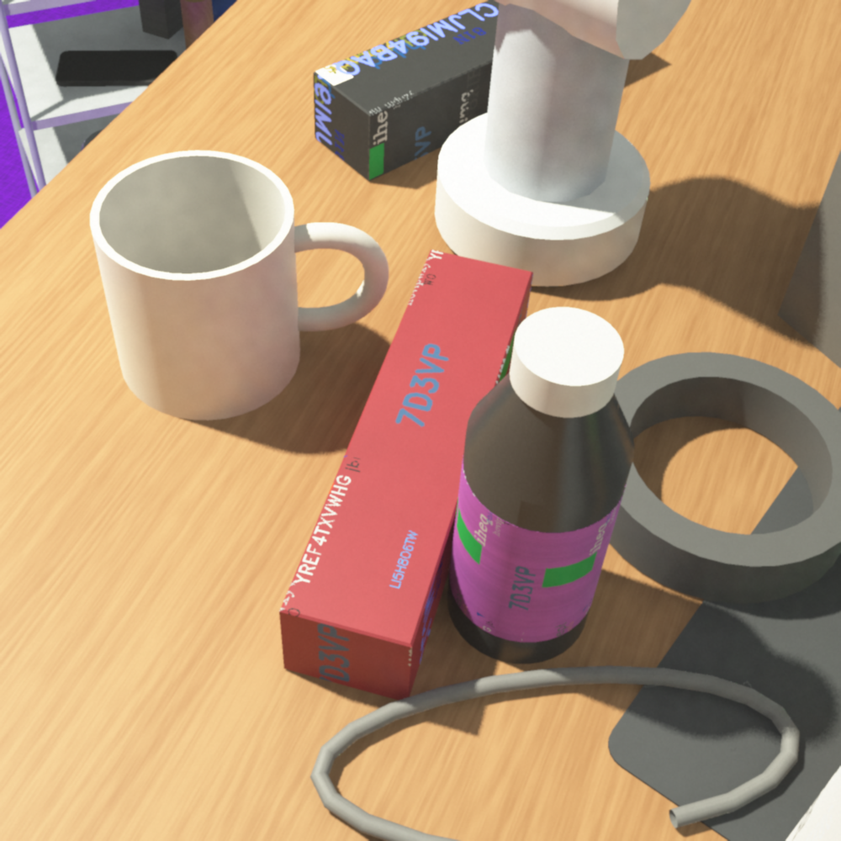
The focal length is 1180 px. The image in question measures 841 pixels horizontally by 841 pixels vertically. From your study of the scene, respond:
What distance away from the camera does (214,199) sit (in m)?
0.476

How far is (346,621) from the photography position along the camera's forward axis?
1.212ft

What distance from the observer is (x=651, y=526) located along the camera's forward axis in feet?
1.363

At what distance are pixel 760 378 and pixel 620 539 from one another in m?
0.092

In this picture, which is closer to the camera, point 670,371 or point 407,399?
point 407,399

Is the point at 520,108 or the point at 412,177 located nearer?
the point at 520,108

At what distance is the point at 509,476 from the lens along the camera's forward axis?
13.27 inches

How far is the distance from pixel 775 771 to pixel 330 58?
440 millimetres

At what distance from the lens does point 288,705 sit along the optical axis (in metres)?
0.392

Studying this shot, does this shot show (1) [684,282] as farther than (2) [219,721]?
Yes

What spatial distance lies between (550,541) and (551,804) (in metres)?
0.089

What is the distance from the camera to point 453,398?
433 mm

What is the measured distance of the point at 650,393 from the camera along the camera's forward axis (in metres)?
0.457

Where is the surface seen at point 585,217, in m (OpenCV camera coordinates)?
(0.072, -0.088, 0.510)

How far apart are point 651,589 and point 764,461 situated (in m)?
0.082

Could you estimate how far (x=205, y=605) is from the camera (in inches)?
16.34

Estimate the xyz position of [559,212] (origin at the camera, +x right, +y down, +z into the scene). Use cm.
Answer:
(6.0, -9.0, 51.1)
